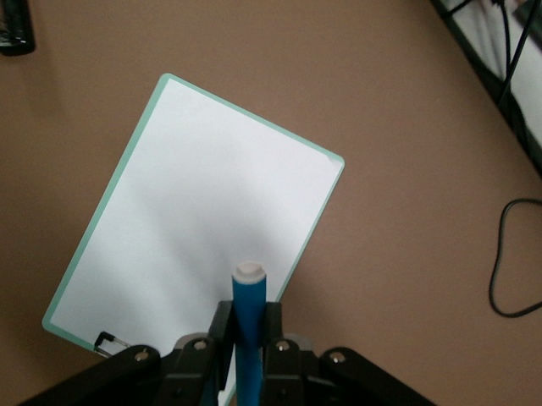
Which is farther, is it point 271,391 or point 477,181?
point 477,181

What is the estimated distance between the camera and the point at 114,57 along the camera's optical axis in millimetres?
355

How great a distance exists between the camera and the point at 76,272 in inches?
13.93

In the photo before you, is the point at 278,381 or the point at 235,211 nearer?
the point at 278,381

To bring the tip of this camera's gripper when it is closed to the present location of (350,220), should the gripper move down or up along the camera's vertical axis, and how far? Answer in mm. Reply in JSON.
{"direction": "up", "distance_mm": 42}

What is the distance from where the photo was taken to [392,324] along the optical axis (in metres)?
0.36

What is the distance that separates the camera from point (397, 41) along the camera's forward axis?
1.180 feet

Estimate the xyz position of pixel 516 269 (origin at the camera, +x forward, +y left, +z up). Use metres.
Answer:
(0.361, -0.271, -0.072)

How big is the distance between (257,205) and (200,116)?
0.12m

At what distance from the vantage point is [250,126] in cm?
35.6

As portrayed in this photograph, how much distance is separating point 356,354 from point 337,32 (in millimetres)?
348

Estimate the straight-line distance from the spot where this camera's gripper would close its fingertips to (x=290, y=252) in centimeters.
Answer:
19.6

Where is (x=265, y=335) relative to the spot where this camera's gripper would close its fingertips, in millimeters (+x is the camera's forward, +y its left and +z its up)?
(-34, -8, 8)

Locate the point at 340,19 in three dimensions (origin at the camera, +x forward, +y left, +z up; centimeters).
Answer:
(35.9, -7.4, 20.5)

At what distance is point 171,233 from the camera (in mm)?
355

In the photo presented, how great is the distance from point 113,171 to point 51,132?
3.16 inches

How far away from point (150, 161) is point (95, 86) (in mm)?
103

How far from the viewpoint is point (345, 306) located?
1.179ft

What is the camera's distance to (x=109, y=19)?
35.5 centimetres

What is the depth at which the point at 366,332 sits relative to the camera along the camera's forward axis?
36.0cm

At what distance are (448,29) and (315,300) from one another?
0.34 m

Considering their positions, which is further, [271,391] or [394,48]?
[394,48]

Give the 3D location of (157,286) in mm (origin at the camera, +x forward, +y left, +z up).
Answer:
(355, 126, -89)

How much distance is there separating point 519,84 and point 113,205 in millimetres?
473

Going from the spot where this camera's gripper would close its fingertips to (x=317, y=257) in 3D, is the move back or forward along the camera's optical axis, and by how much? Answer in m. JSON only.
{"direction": "forward", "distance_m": 0.195}
